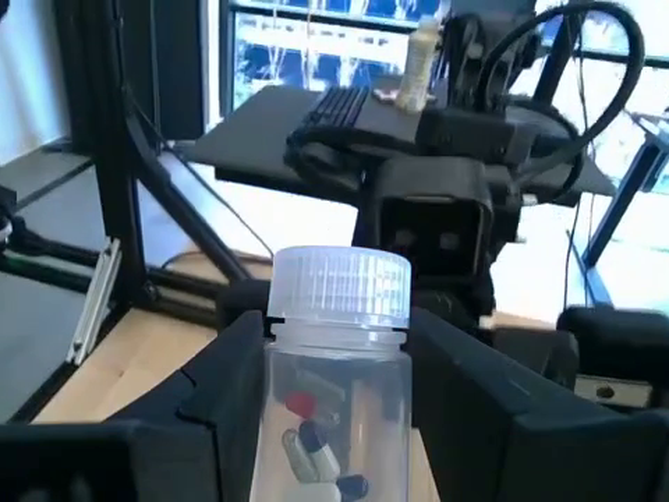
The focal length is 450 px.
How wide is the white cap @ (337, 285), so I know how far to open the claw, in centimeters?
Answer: 1.6 centimeters
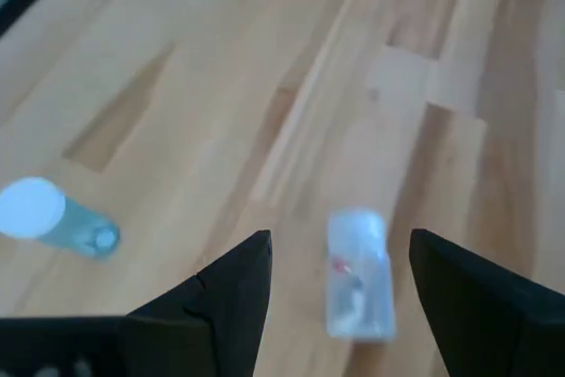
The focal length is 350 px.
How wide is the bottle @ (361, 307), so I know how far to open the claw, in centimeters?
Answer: 3.5 centimeters
